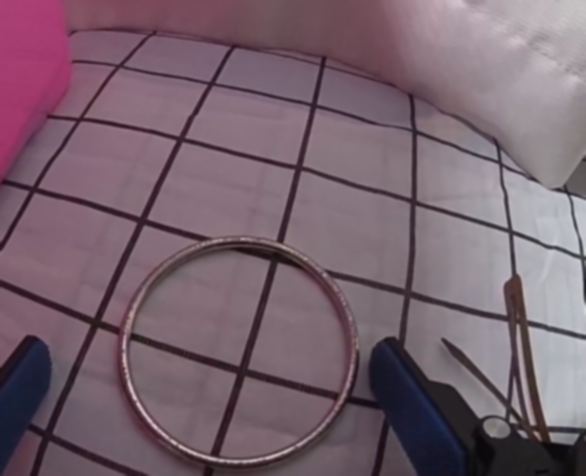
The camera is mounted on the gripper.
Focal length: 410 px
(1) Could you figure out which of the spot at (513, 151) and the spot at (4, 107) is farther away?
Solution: spot at (513, 151)
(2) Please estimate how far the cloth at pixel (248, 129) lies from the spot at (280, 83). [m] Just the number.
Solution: 0.035
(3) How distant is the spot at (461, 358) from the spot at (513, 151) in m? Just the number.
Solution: 0.106
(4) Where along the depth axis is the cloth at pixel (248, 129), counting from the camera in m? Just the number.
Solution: 0.161
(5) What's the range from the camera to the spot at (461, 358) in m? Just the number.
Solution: 0.126
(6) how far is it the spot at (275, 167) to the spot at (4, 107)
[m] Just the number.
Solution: 0.105
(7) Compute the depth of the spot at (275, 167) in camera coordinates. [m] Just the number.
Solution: 0.153
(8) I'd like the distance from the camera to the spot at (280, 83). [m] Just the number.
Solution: 0.179
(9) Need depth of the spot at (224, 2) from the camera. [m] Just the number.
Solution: 0.177
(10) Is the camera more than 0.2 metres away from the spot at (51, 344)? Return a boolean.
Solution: false
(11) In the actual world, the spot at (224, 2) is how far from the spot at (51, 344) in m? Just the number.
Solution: 0.172
